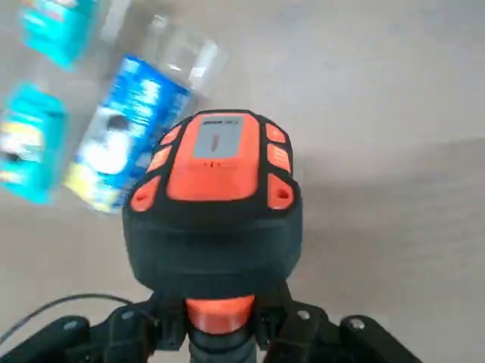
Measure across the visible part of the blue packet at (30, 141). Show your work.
True span ≈ 11.8 cm
Edge pixels: (21, 196), (40, 92)
Apparent span = √((40 - 21)² + (196 - 92)²) = 106 px
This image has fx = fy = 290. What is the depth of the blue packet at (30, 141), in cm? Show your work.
Depth = focal length × true span / apparent span = 290 × 11.8 / 106 = 32.3 cm
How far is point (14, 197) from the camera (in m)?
0.484
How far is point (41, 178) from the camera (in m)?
0.322
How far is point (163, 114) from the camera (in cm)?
33.3
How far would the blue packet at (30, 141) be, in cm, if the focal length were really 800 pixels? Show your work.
Depth = focal length × true span / apparent span = 800 × 11.8 / 106 = 89.1 cm
